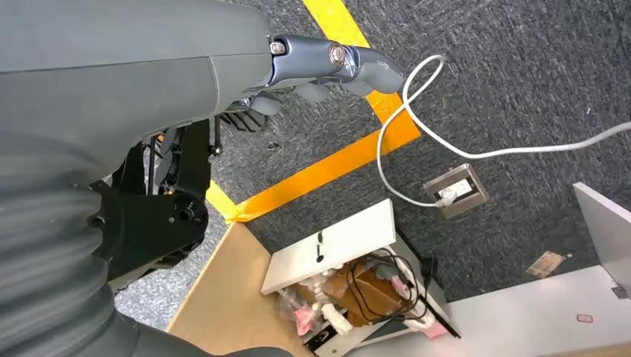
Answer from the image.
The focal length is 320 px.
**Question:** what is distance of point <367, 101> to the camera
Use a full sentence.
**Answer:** The depth of point <367, 101> is 52.7 cm.

